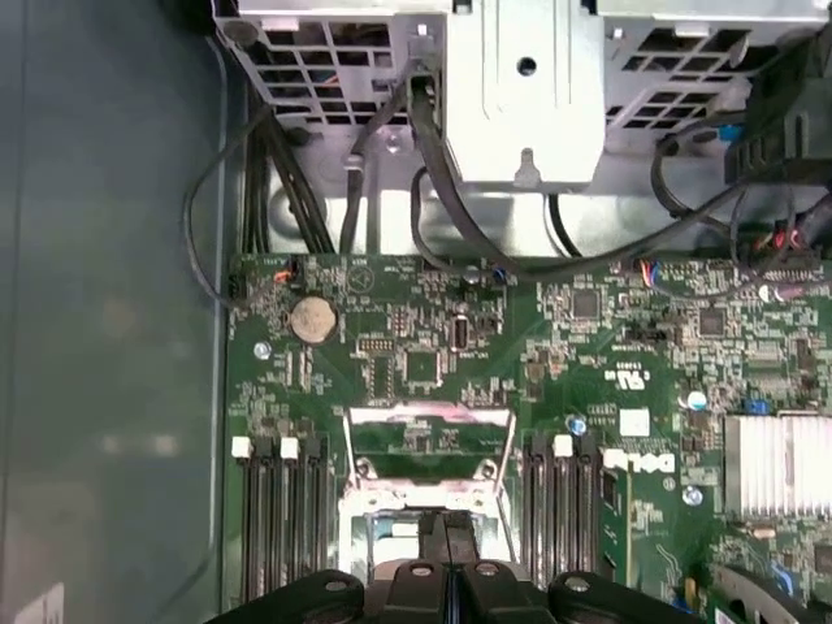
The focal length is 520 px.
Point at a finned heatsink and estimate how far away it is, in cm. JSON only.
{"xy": [778, 454], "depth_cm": 22.1}
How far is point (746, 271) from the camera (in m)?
0.224
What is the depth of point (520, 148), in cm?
15.4
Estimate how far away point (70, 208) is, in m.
0.132
